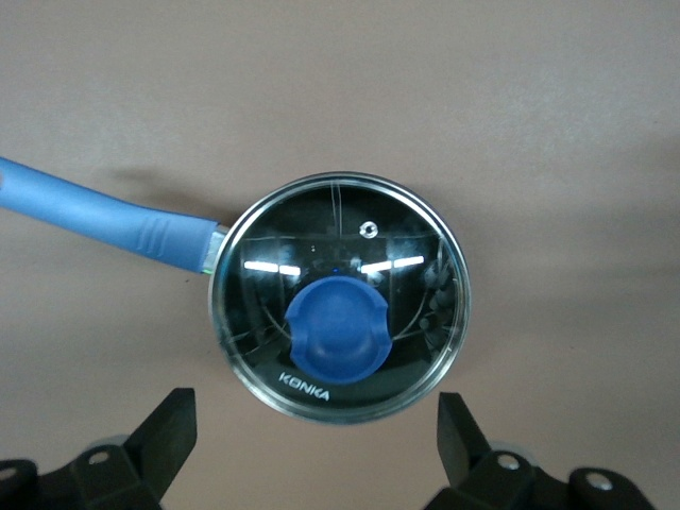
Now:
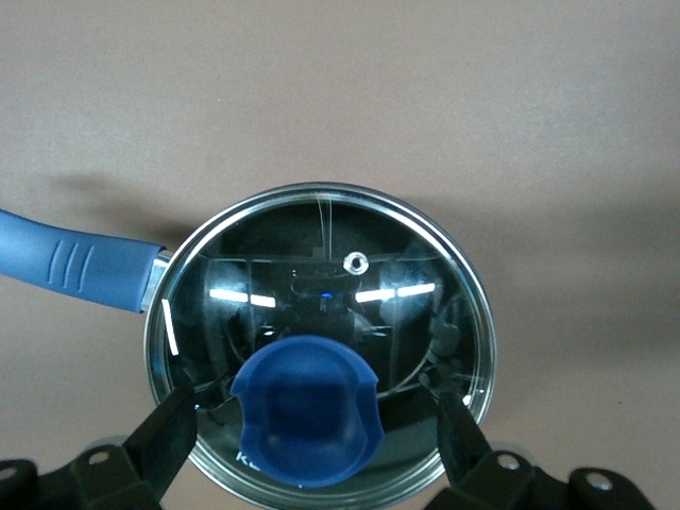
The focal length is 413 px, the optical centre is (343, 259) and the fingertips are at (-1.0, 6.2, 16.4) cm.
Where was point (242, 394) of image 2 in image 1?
[293, 317]
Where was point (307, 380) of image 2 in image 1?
[338, 307]
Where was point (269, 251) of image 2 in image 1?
[293, 229]
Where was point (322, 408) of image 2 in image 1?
[349, 327]
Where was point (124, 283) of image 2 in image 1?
[191, 249]
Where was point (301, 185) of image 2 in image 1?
[326, 174]
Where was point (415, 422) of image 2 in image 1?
[406, 364]
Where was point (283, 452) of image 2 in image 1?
[322, 359]
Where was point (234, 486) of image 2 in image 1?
[276, 403]
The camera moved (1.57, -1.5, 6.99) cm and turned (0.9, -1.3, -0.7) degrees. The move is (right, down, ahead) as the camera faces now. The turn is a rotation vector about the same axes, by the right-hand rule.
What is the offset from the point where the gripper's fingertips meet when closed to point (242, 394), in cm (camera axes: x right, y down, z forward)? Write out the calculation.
Same point in image 1: (293, 317)
Lens distortion: small
With the camera's turn undone = (293, 317) rotated by (-0.9, 1.3, 0.7) degrees = (302, 323)
Parallax in y = 323 - 394 = -71 px
Pixels from centre = 323 - 259 = 64 px
Depth = (focal length * move down - pixels from centre * move ahead) / parallax = (413 * (-1.5) - 64 * 6.99) / (-71) = (-619.5 - 447.36) / (-71) = -1066.86 / (-71) = 15.0 cm
Right of the camera = (x - centre x) * depth / focal length = (242 - 343) * 15.0 / 413 = -3.7 cm
Down from the camera = (y - centre y) * depth / focal length = (394 - 259) * 15.0 / 413 = 4.9 cm
Offset = (right, down, depth) - fingertips = (-3.7, 4.9, 15.0) - (-1.0, 6.2, 16.4) = (-2.7, -1.3, -1.4) cm
Would closing now pinch that exact spot? maybe
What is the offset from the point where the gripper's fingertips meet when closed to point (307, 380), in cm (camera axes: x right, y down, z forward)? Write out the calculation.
Same point in image 1: (338, 307)
Lens distortion: small
With the camera's turn undone = (338, 307) rotated by (-0.9, 1.3, 0.7) degrees = (347, 314)
Parallax in y = 314 - 380 = -66 px
Pixels from centre = 314 - 259 = 55 px
Depth = (focal length * move down - pixels from centre * move ahead) / parallax = (413 * (-1.5) - 55 * 6.99) / (-66) = (-619.5 - 384.45) / (-66) = -1003.95 / (-66) = 15.2 cm
Right of the camera = (x - centre x) * depth / focal length = (307 - 343) * 15.2 / 413 = -1.3 cm
Down from the camera = (y - centre y) * depth / focal length = (380 - 259) * 15.2 / 413 = 4.5 cm
Offset = (right, down, depth) - fingertips = (-1.3, 4.5, 15.2) - (-1.0, 6.2, 16.4) = (-0.3, -1.7, -1.2) cm
Would closing now pinch that exact spot? no
